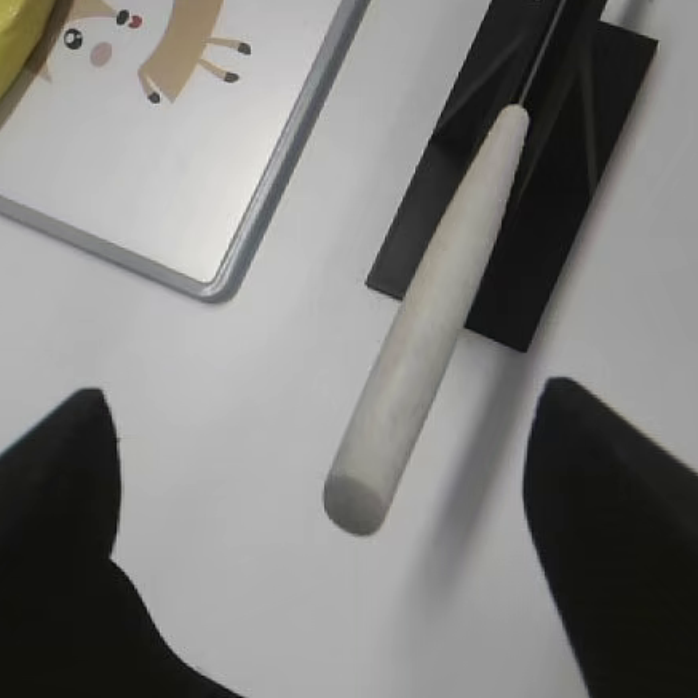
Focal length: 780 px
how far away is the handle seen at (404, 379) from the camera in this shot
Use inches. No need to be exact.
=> 8
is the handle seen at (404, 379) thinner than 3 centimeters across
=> Yep.
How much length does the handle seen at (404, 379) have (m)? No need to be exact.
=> 0.13
